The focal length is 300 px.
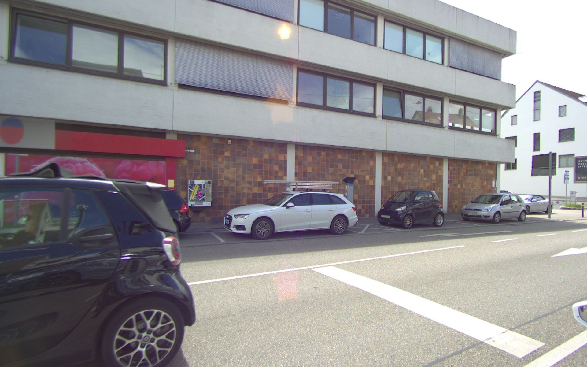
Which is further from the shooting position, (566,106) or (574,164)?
(566,106)

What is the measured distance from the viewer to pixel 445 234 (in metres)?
10.2

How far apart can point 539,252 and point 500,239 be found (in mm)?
2059

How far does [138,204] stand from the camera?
2.74 m

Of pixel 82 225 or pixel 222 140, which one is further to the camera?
pixel 222 140

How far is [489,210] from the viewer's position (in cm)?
1493

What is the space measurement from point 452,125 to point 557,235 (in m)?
10.6

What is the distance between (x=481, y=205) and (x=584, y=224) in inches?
156

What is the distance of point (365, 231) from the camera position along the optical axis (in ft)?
35.7

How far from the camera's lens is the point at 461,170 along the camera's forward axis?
63.8 ft

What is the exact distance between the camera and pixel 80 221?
2330mm

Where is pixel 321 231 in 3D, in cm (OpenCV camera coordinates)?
(92, 156, 1068)

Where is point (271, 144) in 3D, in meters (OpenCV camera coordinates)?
(-1.10, -1.80, 13.84)

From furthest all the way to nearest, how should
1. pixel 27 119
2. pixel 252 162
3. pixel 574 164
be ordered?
pixel 574 164, pixel 252 162, pixel 27 119

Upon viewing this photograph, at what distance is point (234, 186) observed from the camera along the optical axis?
13.1m

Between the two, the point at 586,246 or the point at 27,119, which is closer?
the point at 586,246

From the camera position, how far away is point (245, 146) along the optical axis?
13.3m

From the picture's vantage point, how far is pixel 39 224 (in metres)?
2.11

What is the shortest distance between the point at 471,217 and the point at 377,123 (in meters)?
7.24

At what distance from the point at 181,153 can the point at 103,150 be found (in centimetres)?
266

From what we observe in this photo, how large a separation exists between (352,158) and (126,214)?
1401cm

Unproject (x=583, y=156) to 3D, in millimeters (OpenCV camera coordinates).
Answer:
(30743, -3042, 32205)

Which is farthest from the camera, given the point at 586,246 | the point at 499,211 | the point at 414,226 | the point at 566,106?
the point at 566,106
